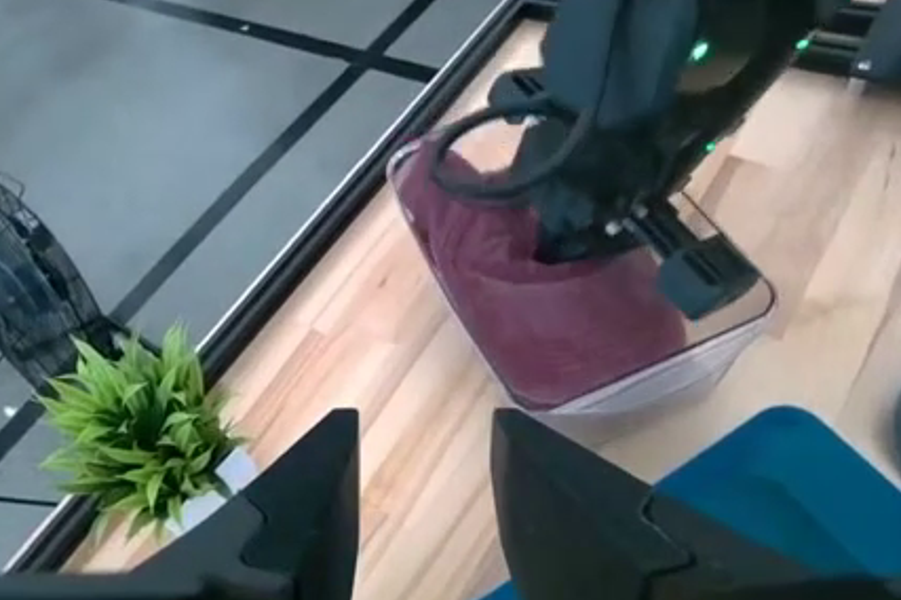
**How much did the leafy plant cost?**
The photo can't tell us its price.

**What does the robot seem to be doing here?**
It seems to be picking up or placing maroon fabric in a clear bin.

**Which way is the point located at (562, 320) from the gripper, left or right?**
From the hand's current position, the point located at (562, 320) is to the right.

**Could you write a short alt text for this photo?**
A black robot arm reaches into a clear bin of maroon fabric on a wooden table, with a green plant nearby.

**Please estimate how far the point located at (562, 320) lies ahead of the gripper tips along its pointing axis. Report lengths in centimetres.**
The gripper's remaining advance to be level with the point located at (562, 320) is 27.6 cm.

